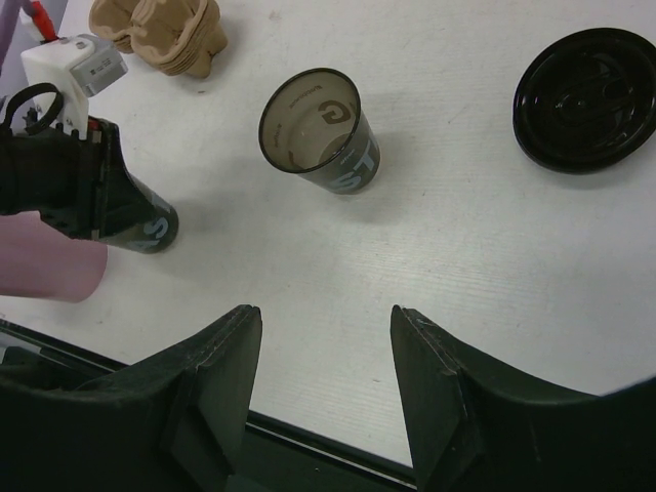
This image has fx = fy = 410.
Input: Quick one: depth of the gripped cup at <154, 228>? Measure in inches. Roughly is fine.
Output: 17 inches.
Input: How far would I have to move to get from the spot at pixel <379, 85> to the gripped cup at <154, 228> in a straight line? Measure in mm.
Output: 277 millimeters.
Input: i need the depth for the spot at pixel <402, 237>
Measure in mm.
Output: 354 millimeters.
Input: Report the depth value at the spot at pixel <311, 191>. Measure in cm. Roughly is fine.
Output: 41 centimeters.
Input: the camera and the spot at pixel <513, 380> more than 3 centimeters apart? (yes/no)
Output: Yes.
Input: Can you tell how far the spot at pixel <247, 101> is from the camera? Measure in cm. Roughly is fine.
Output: 47 centimeters.
